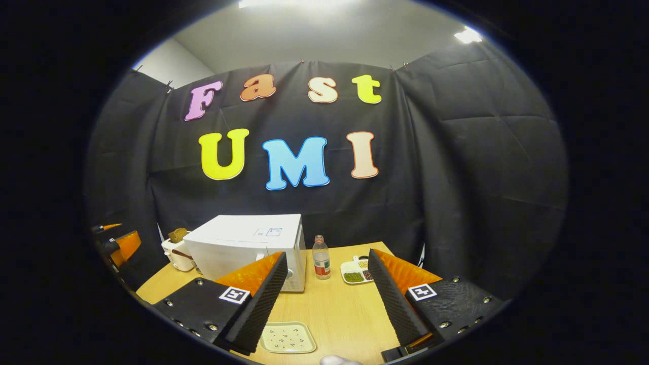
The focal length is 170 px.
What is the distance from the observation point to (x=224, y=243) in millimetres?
385

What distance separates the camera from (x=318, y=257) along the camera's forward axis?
0.507 m

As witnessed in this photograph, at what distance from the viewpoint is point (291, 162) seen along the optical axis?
83.4cm

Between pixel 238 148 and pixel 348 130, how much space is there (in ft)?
2.032

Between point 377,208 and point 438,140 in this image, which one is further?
point 377,208

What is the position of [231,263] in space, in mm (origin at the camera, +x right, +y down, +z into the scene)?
(-292, 273, 389)

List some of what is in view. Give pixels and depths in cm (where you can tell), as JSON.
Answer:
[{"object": "bottle", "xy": [320, 257], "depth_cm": 50.6}, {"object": "toaster", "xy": [176, 252]}, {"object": "divided dish", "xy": [357, 272], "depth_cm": 53.8}, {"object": "small tray", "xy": [288, 337]}, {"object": "table", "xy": [334, 308], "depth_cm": 36.3}, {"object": "microwave oven", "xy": [253, 250], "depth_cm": 38.5}]

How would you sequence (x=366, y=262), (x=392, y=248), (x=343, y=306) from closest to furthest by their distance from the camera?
(x=343, y=306)
(x=366, y=262)
(x=392, y=248)

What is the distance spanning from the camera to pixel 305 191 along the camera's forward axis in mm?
860

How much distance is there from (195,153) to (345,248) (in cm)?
103.9

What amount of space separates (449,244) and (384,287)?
2.666 feet

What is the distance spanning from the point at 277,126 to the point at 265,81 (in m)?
0.390

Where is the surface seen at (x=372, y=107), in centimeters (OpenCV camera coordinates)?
(29.7, -56.0, 87.3)

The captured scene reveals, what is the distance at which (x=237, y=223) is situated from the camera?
53.4 cm

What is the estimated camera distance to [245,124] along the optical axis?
0.763m

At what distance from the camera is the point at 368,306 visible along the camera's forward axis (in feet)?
1.163

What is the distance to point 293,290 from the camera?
427 millimetres

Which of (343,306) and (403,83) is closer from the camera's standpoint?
(343,306)
